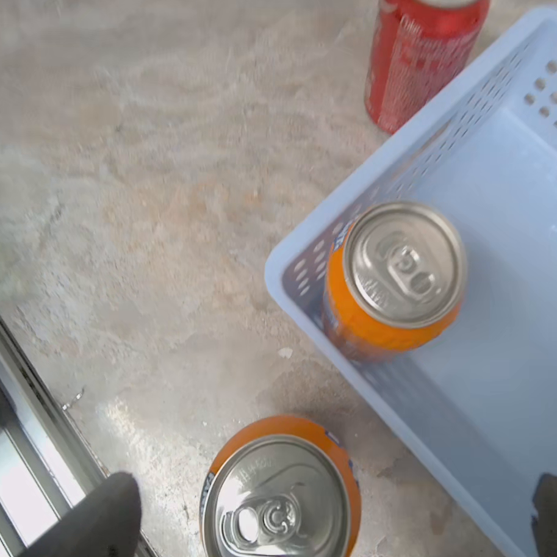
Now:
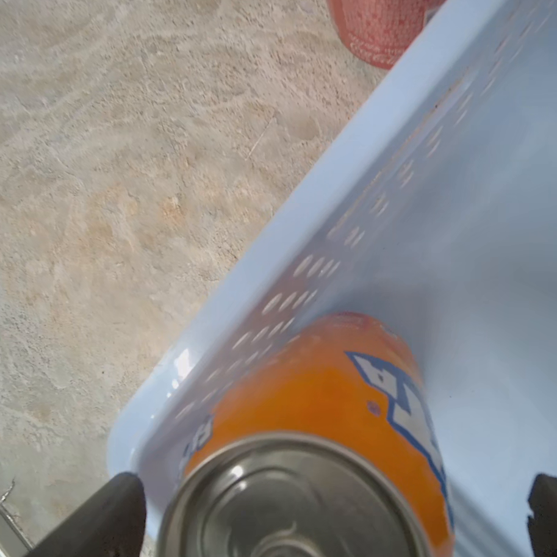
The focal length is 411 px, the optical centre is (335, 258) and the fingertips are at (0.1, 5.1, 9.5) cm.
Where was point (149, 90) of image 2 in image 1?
[246, 129]
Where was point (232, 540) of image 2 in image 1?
[376, 249]
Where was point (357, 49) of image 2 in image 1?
[382, 121]
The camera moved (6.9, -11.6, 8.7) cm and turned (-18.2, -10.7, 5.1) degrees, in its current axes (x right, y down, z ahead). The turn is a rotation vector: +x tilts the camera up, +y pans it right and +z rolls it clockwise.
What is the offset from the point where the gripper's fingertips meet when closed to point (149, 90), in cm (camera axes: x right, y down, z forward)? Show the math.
In image 1: (246, 129)
Lens distortion: small
With the camera's turn undone = (246, 129) rotated by (18.2, 10.7, -5.1) degrees = (298, -23)
Disparity in x = 298 − 149 = 149 px
Pixels from centre = 298 − 335 = -37 px
Depth = (focal length × move right − pixels from centre × move ahead) ÷ disparity = (411 × 6.9 − (-37) × 8.7) ÷ 149 = (2835.9 − (-321.9)) ÷ 149 = 3157.8 ÷ 149 = 21.2 cm
Right of the camera ≈ -9.6 cm
Down from the camera ≈ -8.1 cm
From the fingertips = (right, down, depth) − fingertips = (-9.6, -8.1, 21.2) − (0.1, 5.1, 9.5) = (-9.7, -13.2, 11.7) cm
Would the fingertips close on that exact spot? no
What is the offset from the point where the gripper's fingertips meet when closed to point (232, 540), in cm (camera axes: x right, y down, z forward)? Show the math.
In image 1: (376, 249)
Lens distortion: small
With the camera's turn undone = (376, 249) rotated by (18.2, 10.7, -5.1) degrees = (454, 102)
Disparity in y = 102 − 540 = -438 px
Pixels from centre = 102 − 258 = -156 px
Depth = (focal length × move down − pixels from centre × move ahead) ÷ disparity = (411 × (-11.6) − (-156) × 8.7) ÷ (-438) = (-4767.6 − (-1357.2)) ÷ (-438) = -3410.4 ÷ (-438) = 7.8 cm
Right of the camera ≈ -1.9 cm
Down from the camera ≈ 5.0 cm
From the fingertips = (right, down, depth) − fingertips = (-1.9, 5.0, 7.8) − (0.1, 5.1, 9.5) = (-2.0, -0.1, -1.7) cm
Would the fingertips close on that exact spot? yes
